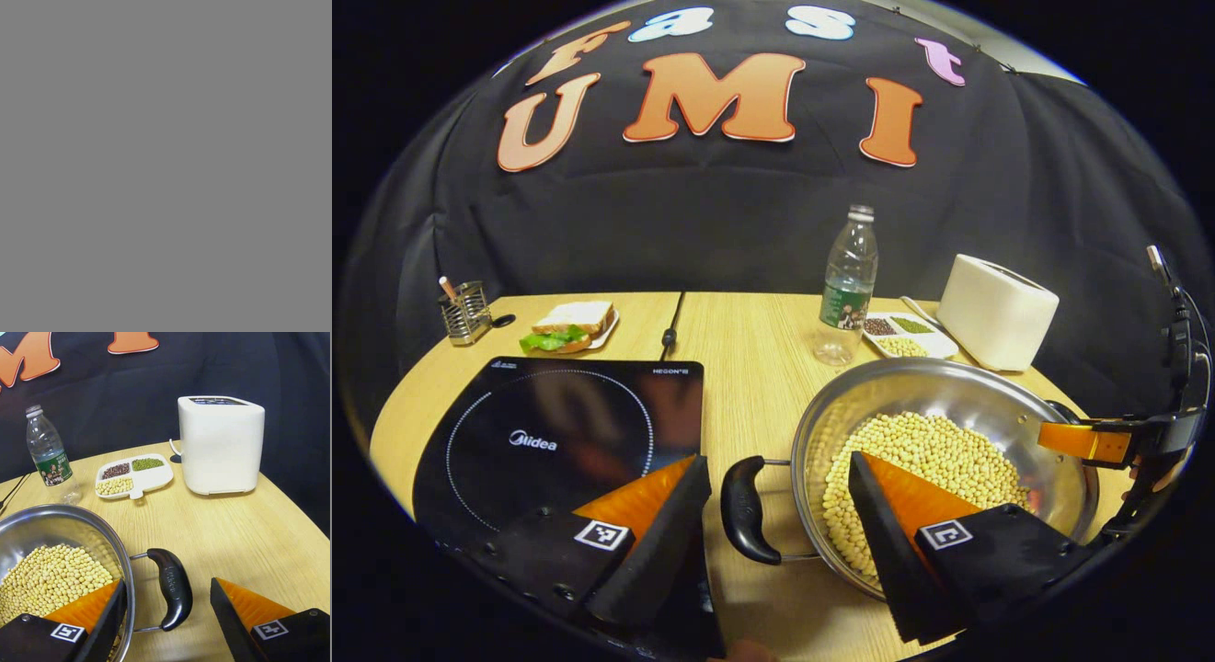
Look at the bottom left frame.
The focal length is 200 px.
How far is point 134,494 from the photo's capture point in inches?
12.55

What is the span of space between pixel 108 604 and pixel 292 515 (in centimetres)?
27.9

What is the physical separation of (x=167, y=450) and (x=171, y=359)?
0.374 metres

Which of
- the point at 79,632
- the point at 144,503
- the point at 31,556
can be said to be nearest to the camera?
the point at 79,632

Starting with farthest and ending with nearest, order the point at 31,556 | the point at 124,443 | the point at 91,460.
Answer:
1. the point at 124,443
2. the point at 91,460
3. the point at 31,556

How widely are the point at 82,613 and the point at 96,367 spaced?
682 millimetres

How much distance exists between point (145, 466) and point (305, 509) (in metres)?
0.664

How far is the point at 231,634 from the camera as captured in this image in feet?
0.256

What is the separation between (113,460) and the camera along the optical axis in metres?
0.508

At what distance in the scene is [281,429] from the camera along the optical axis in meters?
0.598

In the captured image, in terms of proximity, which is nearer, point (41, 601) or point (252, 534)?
point (41, 601)

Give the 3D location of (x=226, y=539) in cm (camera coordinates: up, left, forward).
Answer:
(-6.2, -8.1, 23.3)

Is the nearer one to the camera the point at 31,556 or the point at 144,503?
the point at 31,556

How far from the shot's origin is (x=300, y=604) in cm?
13.1

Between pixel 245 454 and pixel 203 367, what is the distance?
0.491 meters

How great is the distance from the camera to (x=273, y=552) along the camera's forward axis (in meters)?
0.199

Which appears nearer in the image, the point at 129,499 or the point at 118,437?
the point at 129,499

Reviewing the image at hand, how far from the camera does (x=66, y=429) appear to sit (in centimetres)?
55.2

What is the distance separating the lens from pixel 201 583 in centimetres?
18.4

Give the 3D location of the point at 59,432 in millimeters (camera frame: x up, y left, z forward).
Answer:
(253, 364, 549)

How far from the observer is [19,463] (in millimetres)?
555

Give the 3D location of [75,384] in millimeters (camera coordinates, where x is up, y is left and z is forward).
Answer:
(420, 290, 466)

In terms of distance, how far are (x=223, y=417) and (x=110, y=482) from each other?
0.244m
